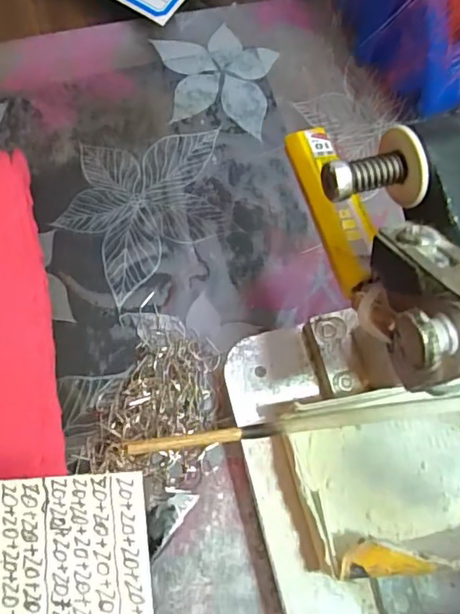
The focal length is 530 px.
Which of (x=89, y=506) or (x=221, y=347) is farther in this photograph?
(x=221, y=347)

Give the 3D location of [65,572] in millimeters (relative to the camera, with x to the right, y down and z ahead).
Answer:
(-38, 60, 128)

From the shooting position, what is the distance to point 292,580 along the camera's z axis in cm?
19.9

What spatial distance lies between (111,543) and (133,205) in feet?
0.547

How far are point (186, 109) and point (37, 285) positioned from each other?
0.398 feet

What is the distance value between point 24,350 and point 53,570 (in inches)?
4.41

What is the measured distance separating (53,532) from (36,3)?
286 mm

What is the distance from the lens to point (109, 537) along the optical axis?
5.03 inches

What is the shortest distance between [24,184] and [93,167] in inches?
1.37

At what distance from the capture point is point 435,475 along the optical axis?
20.9 cm

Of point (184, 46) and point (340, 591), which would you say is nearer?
point (340, 591)

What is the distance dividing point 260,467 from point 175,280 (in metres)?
0.089

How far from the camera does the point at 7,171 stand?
0.246 m

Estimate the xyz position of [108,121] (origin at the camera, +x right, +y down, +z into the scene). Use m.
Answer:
(-0.065, -0.099, 0.267)

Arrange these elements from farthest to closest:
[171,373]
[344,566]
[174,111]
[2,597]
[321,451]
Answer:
1. [174,111]
2. [171,373]
3. [321,451]
4. [344,566]
5. [2,597]

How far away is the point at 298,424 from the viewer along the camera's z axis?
0.192 metres

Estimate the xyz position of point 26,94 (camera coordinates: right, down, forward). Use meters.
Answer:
(-0.110, -0.116, 0.269)

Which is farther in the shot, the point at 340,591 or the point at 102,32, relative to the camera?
the point at 102,32

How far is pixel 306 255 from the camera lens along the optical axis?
253mm

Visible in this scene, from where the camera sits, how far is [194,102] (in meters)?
0.273

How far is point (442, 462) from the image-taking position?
210 millimetres

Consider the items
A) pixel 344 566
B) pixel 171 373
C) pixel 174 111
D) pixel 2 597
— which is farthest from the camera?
pixel 174 111

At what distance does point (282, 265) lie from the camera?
252 millimetres
